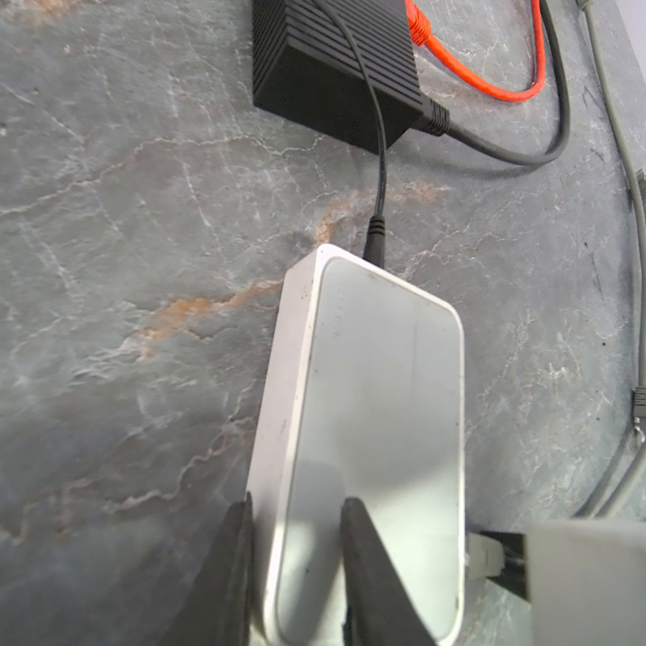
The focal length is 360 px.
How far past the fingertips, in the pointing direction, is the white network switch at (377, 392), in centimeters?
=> 2.6
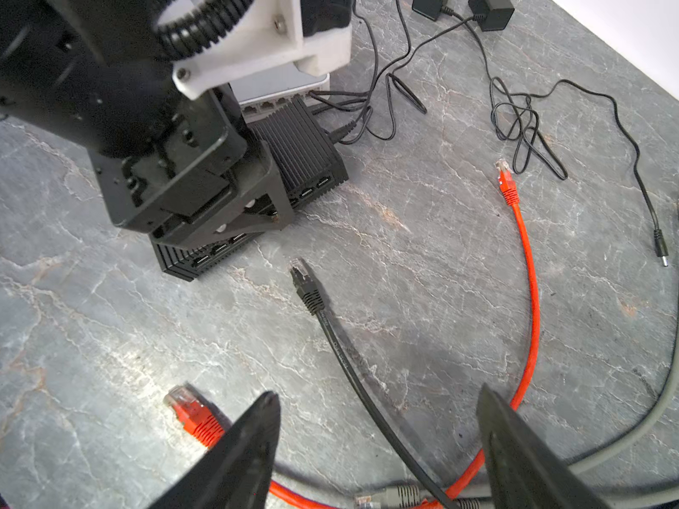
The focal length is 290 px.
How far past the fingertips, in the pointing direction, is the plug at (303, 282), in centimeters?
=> 12.4
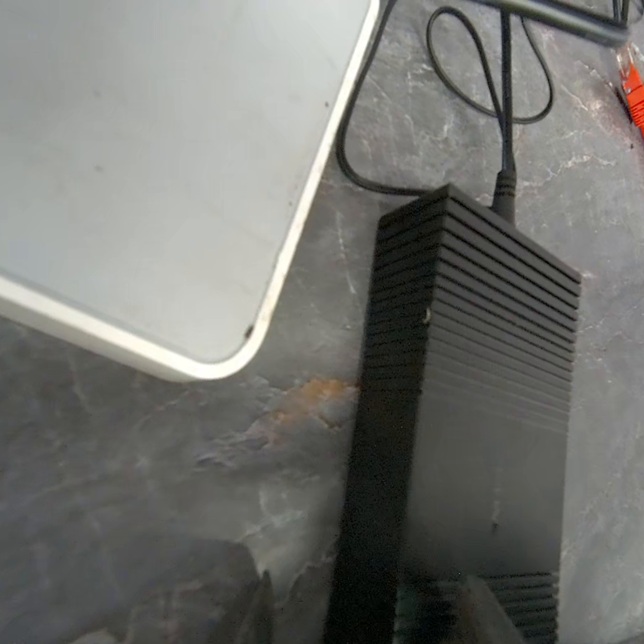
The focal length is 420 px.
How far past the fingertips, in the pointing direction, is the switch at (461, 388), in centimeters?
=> 3.2
